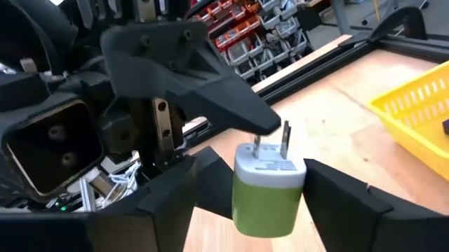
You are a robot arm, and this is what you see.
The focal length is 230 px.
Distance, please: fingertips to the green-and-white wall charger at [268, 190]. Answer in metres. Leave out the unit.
0.021
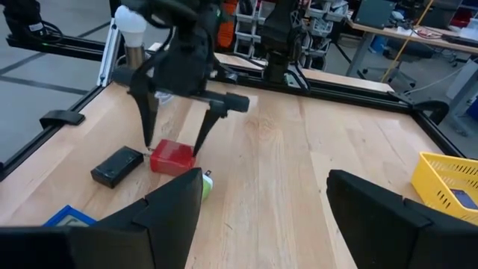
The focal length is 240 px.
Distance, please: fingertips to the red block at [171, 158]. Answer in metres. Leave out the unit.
0.250
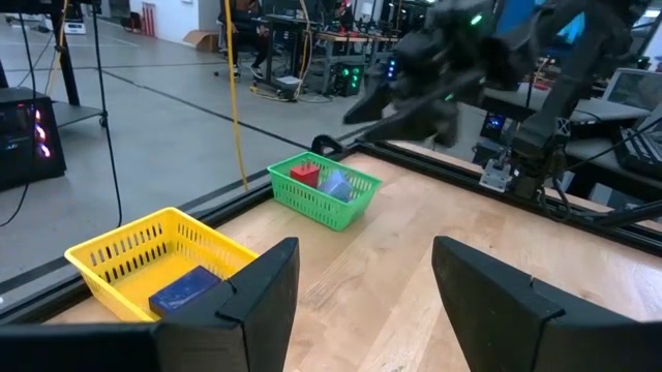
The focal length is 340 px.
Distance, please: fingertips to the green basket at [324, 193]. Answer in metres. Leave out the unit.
0.370
